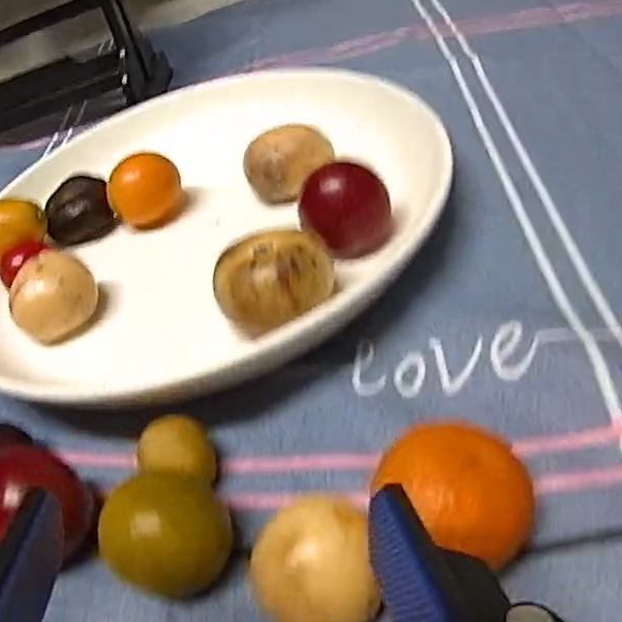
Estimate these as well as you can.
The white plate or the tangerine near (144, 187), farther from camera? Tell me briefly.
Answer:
The tangerine is the farther one.
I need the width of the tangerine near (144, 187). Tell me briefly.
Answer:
About 1.5 inches, judging by the image.
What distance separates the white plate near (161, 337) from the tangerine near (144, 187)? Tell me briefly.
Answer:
Looks like 3.4 inches.
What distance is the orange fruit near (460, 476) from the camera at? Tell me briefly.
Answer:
Roughly 5.7 inches from the viewpoint.
